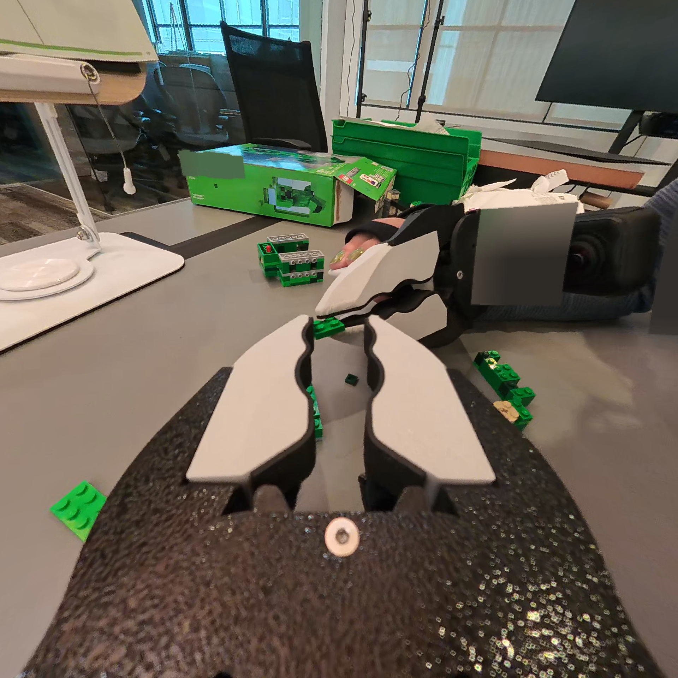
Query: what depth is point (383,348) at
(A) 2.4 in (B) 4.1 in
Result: (B)
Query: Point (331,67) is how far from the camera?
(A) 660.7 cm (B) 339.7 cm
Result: (B)
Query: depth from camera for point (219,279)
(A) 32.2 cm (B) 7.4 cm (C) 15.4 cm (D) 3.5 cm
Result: (A)
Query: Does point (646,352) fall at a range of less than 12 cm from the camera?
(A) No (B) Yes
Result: (A)
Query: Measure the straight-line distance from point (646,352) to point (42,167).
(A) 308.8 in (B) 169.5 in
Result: (B)
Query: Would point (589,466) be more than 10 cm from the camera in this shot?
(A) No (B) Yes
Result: (B)
